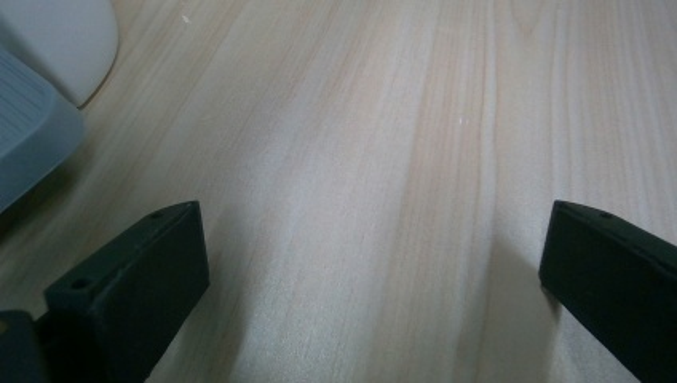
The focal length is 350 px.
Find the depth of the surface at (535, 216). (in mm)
106
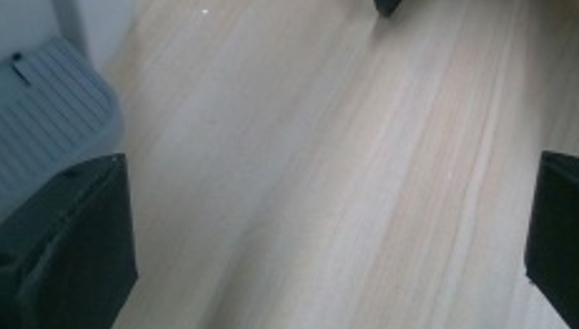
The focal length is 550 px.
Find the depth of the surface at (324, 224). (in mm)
180
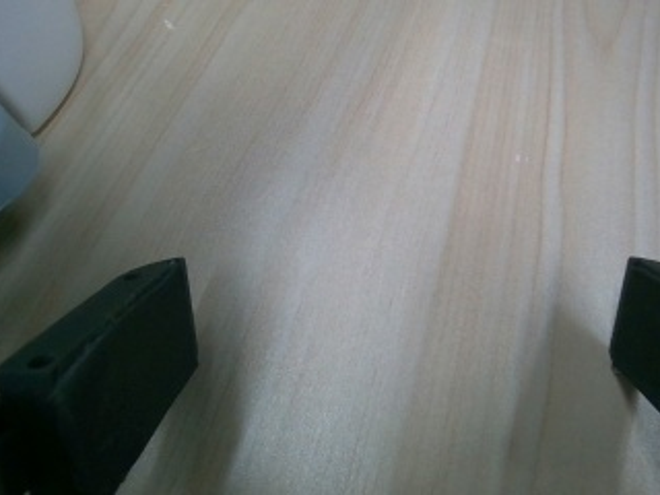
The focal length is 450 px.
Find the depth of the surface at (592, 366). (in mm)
94
